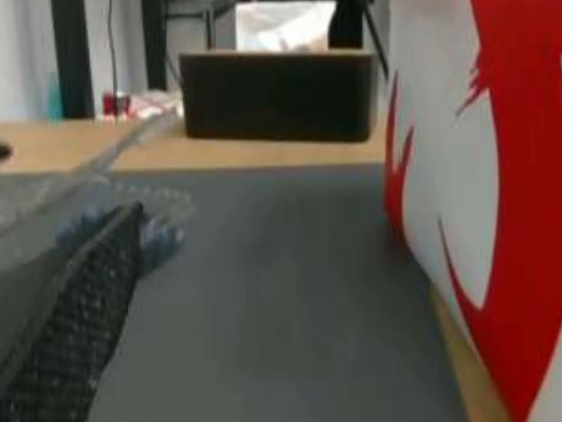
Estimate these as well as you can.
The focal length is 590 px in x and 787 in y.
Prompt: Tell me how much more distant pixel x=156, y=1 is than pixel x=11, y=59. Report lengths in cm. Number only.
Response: 49.0

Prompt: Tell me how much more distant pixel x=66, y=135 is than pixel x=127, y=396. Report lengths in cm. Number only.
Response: 47.8

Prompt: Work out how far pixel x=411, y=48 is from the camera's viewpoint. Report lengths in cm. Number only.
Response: 31.7

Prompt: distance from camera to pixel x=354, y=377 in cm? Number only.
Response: 29.3

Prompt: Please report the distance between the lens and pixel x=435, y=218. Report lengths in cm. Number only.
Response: 30.9

